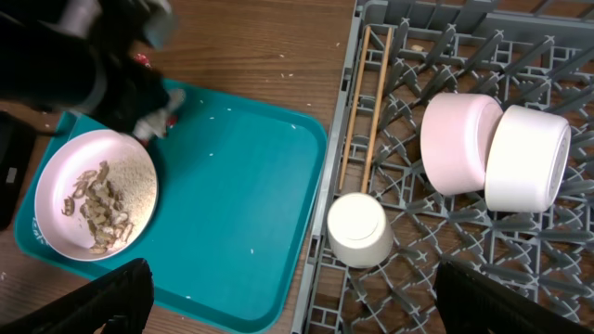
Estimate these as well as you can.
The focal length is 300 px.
The front-to-back separation from pixel (x=133, y=96) back to pixel (x=202, y=190) is 15 centimetres.
The camera is separated from pixel (x=228, y=292) by 40 centimetres.
The camera sees pixel (x=41, y=128) at a depth of 48 centimetres.
The depth of pixel (x=148, y=259) is 42 centimetres.
The distance from pixel (x=146, y=293) to pixel (x=41, y=128) is 54 centimetres.
Pixel (x=146, y=293) lies at roughly 9 centimetres from the camera.
